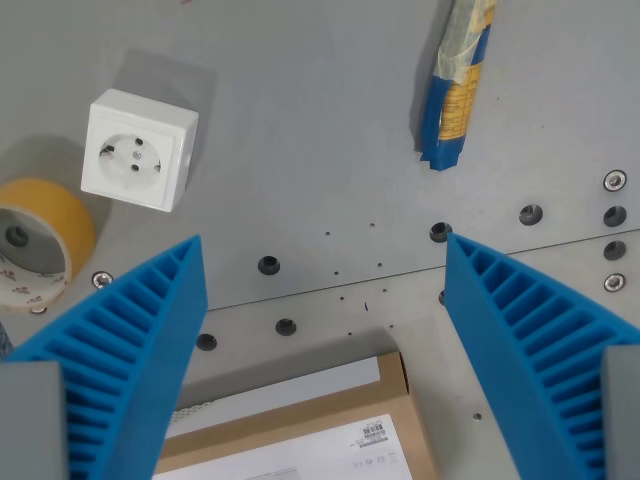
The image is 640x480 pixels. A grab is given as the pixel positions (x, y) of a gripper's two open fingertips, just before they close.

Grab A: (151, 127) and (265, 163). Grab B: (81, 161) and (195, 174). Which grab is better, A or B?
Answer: B

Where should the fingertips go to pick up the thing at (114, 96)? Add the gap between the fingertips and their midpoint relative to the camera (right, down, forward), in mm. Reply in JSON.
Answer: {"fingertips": [[79, 132], [201, 165]], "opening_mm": 84, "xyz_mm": [-128, -68, 428]}

